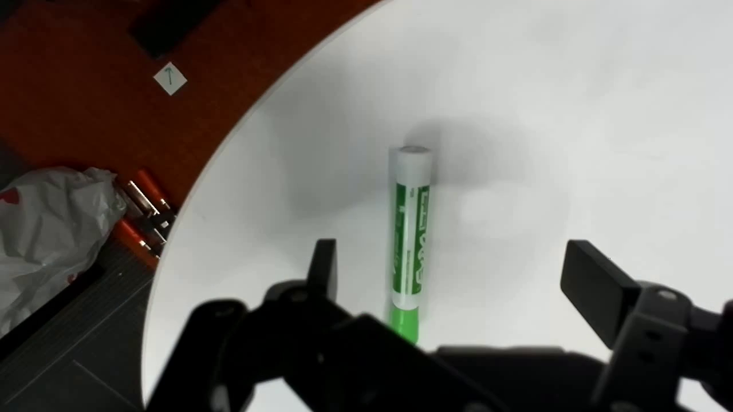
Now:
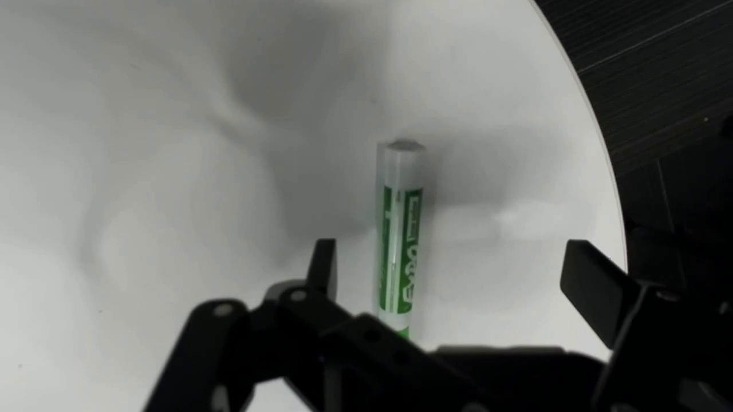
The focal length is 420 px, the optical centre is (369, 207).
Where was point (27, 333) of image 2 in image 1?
hidden
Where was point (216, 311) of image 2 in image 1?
on the gripper
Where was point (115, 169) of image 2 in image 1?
[635, 236]
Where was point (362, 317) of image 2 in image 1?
on the gripper
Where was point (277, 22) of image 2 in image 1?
out of view
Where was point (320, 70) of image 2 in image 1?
out of view
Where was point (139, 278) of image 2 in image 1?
hidden
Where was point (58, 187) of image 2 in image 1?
hidden
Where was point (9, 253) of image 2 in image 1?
[552, 311]
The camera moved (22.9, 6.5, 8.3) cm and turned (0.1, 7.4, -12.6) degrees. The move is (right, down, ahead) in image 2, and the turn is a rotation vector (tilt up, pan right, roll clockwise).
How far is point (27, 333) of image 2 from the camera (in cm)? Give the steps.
Match in image 1: hidden, so can't triangulate
Estimated depth ≈ 20.7 cm
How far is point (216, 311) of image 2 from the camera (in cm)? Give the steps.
Match in image 1: it moves with the camera, so can't triangulate
Estimated depth ≈ 10.6 cm
